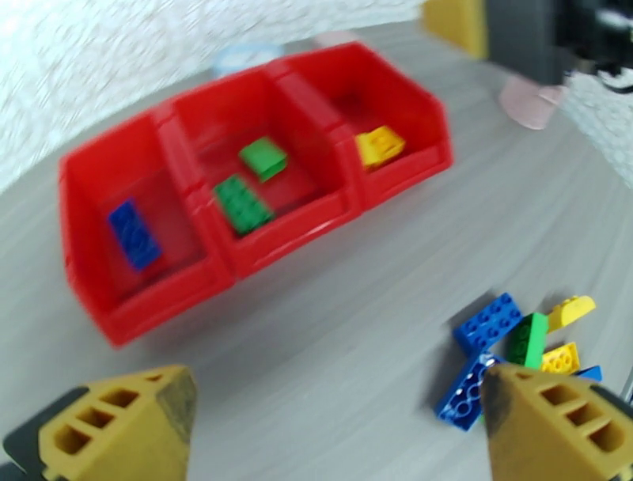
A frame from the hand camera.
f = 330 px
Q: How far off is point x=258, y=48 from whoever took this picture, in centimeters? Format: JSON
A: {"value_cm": 39.6}
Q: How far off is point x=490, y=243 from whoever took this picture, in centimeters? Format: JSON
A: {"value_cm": 31.8}
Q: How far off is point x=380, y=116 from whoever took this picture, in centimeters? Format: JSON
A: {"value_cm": 37.7}
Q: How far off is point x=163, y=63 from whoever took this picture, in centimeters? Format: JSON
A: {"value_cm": 38.7}
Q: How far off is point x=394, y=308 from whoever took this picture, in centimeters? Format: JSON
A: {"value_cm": 27.4}
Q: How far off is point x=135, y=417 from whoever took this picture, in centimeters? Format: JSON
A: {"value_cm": 5.7}
